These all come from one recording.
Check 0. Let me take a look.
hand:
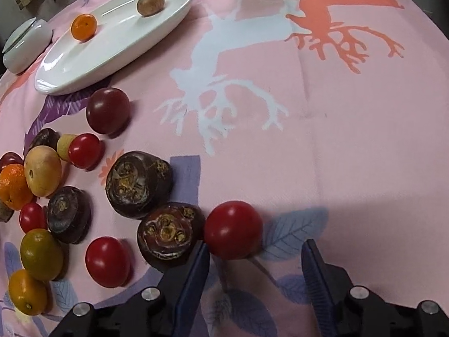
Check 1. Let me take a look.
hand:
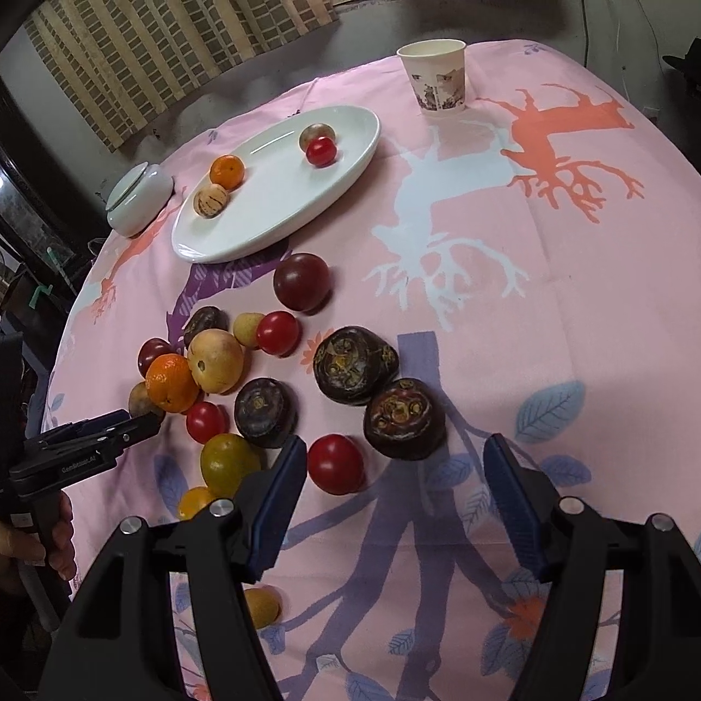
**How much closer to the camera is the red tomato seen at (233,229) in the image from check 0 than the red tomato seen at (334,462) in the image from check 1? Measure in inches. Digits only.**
1.8

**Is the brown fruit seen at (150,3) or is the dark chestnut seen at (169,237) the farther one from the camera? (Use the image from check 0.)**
brown fruit

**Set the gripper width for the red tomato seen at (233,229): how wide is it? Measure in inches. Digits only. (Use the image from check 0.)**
1.2

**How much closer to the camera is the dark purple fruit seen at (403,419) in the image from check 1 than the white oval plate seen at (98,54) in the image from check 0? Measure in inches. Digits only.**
3.3

